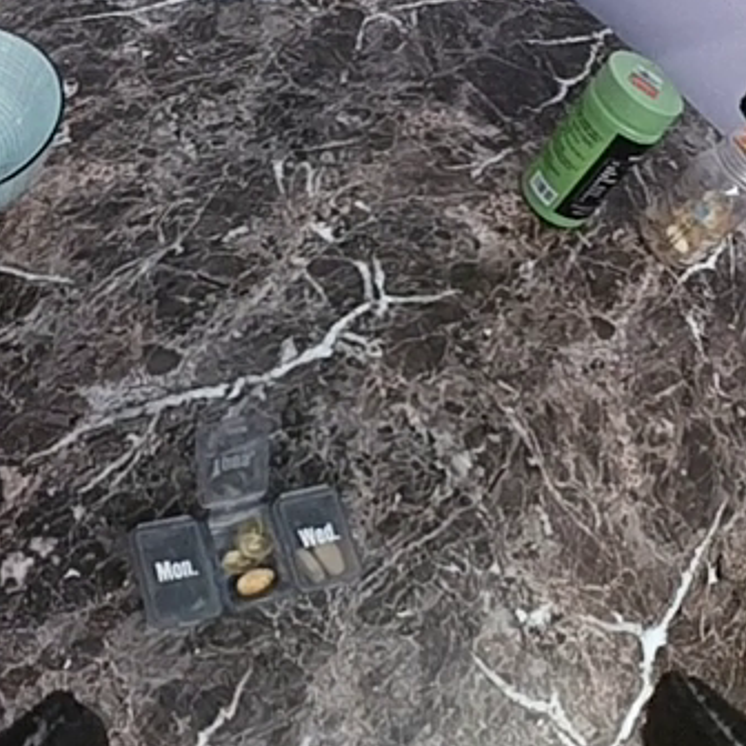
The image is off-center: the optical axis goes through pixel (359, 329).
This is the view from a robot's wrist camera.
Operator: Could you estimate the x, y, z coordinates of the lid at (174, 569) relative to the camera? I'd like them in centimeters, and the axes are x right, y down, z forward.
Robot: (-6.8, 8.7, 26.3)
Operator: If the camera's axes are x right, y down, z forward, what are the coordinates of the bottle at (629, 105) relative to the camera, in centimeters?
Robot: (14.0, -11.7, 37.1)
